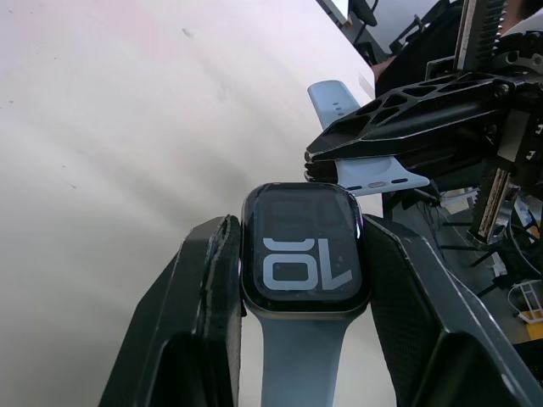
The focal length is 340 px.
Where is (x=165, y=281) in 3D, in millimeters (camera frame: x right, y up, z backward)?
(-20, -15, -64)

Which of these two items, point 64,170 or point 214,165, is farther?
point 214,165

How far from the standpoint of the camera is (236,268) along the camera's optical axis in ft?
0.259

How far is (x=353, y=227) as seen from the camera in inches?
3.65

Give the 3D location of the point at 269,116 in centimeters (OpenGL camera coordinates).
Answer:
(-0.1, 7.0, -27.2)

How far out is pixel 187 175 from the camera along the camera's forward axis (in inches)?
7.53

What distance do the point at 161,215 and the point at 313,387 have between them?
4.42 inches

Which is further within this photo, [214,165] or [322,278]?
[214,165]

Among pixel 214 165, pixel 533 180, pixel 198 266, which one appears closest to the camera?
pixel 198 266

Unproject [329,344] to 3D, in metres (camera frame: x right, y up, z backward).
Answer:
(0.015, -0.037, -0.087)

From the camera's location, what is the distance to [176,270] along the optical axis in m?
0.066

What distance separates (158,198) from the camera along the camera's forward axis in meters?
0.172

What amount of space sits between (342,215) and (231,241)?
3.2cm

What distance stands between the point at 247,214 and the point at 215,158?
0.123 metres

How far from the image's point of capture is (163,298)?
61 millimetres

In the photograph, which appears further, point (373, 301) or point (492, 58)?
point (492, 58)

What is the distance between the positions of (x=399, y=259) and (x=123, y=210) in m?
0.130

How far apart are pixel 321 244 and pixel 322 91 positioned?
96mm

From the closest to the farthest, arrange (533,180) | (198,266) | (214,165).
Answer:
(198,266) → (533,180) → (214,165)

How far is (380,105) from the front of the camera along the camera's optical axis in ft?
0.375

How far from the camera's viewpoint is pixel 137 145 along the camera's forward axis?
0.177 m

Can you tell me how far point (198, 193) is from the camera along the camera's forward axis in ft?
0.626
